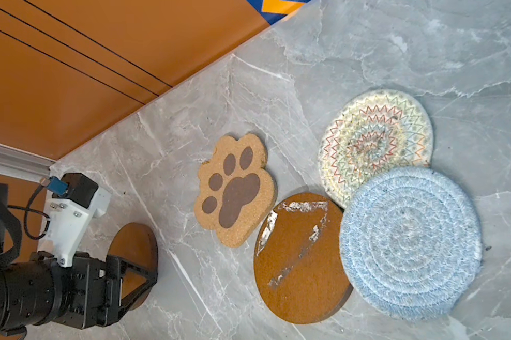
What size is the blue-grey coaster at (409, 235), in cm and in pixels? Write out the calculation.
Actual size: about 10.6 cm
Opposite edges: (367, 300), (453, 182)
Size in the image = sqrt((453 - 367)^2 + (300 - 182)^2) = 146 px
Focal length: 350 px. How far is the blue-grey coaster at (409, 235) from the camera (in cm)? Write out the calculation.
Depth = focal length * actual size / size in the image = 350 * 10.6 / 146 = 25.4 cm
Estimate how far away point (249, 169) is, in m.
0.38
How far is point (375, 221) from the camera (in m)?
0.28
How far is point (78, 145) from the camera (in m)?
0.71
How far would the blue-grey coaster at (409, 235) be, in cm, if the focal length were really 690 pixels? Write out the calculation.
Depth = focal length * actual size / size in the image = 690 * 10.6 / 146 = 50.1 cm
